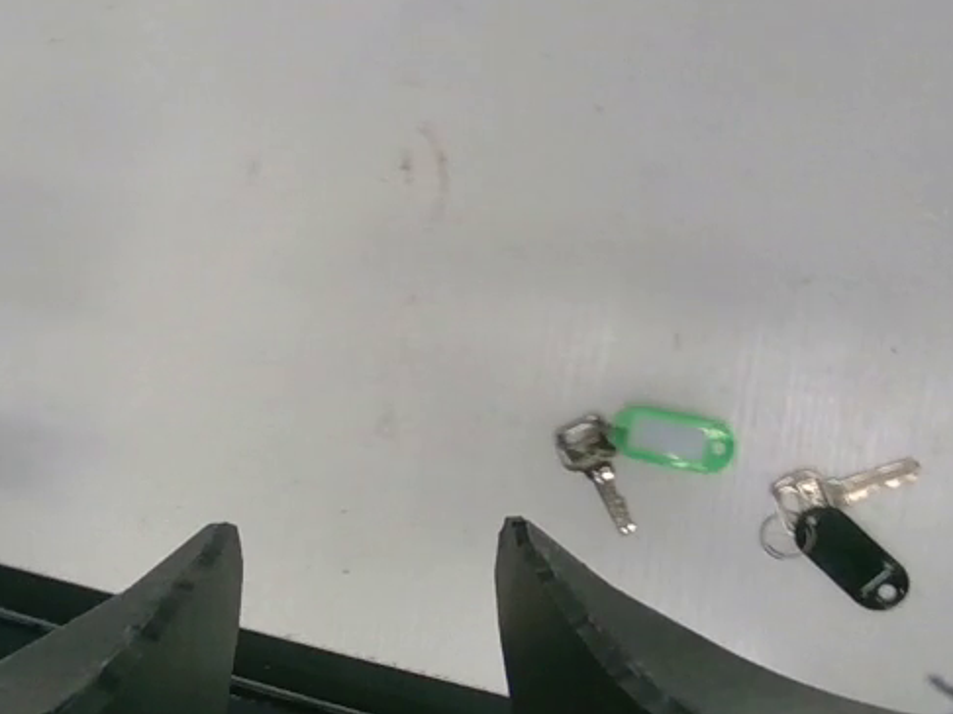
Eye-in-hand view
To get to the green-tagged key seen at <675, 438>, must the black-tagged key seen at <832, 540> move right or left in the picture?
Left

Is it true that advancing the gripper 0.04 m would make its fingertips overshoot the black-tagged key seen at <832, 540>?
No

